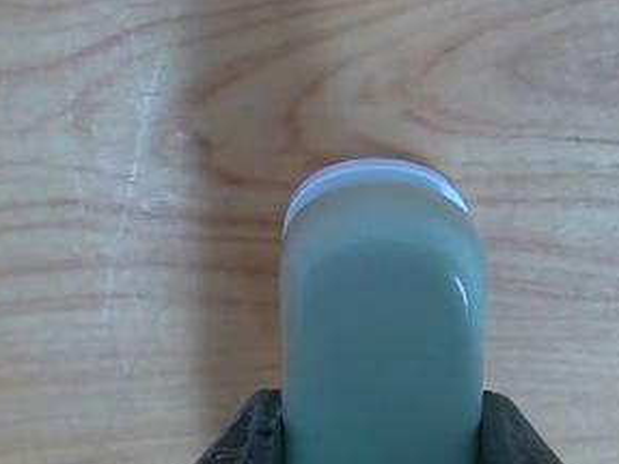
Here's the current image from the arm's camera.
(1) Is the spot at pixel <14, 117> more than 100mm from where the picture was taken? Write 1 for yes and 0 for no.
Solution: 1
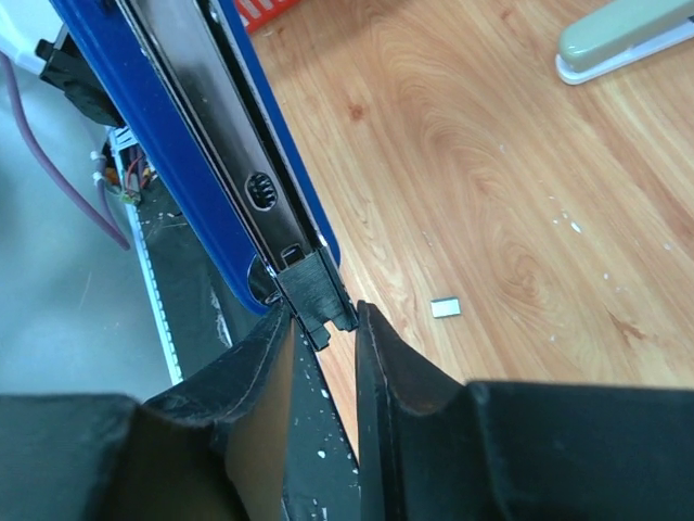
(2) Is the spot at pixel <667, 406> more than 16mm from where the picture was taken? Write 1 for yes and 0 for no.
Solution: 1
